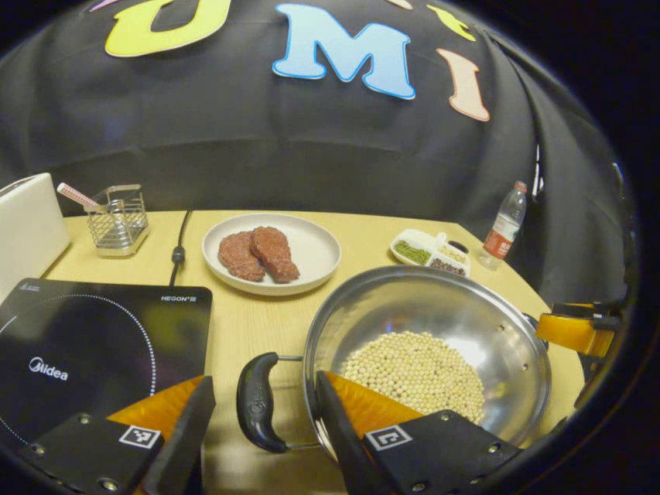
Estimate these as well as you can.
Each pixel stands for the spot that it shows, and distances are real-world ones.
Euclidean point 270,120–point 436,216	0.57 meters
distance point 132,420 to point 443,229	0.73 meters
nearest to cam (point 270,120|point 443,229)	Point 270,120
distance to point 436,216 minus distance to point 210,314	0.53 meters
farther from lens, point 239,436 or point 132,420	Point 239,436
lens-to-point 175,356 distance	0.15 meters
